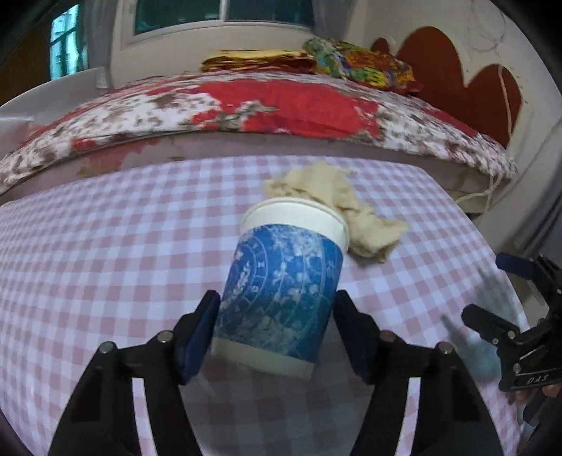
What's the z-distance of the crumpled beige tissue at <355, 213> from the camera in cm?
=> Roughly 16.4 centimetres
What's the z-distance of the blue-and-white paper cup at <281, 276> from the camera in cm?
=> Roughly 9.4 centimetres
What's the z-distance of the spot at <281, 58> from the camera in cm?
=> Roughly 67.0 centimetres
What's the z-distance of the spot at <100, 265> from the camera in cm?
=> Roughly 15.0 centimetres
